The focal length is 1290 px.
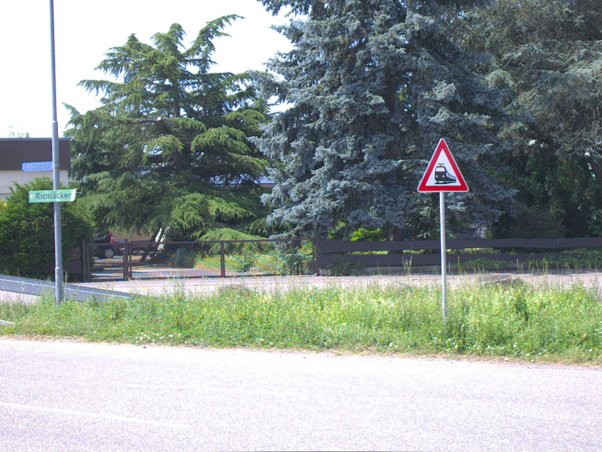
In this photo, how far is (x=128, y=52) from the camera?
60382mm

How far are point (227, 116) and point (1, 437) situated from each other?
49691 mm

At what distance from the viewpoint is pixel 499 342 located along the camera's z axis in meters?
16.6

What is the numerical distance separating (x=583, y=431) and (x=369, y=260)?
25508mm

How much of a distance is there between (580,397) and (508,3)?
90.9 feet

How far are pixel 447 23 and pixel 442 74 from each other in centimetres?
186

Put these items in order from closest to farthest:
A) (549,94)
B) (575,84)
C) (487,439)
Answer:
(487,439), (575,84), (549,94)

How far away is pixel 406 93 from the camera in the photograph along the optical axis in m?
36.1

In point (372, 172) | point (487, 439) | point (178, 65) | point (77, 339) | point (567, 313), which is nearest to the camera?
point (487, 439)

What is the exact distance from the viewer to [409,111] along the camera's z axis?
35.9m

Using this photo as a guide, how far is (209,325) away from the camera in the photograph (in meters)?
18.9

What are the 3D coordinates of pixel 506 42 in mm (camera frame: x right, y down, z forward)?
(6998, -6214, 43849)

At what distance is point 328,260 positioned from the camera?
35657mm

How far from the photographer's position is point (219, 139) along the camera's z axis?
178 feet

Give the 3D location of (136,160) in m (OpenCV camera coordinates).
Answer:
(-7.05, -2.80, 55.35)

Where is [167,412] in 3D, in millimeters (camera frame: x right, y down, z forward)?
(-1167, 1620, 11290)

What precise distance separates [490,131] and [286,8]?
22.5 feet

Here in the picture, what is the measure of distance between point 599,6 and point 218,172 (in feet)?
78.2

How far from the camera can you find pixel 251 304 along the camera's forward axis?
19.8 metres

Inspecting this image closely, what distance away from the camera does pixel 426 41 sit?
3672cm

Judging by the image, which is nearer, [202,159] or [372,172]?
[372,172]

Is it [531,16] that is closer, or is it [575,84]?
[575,84]

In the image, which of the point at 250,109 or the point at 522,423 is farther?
the point at 250,109
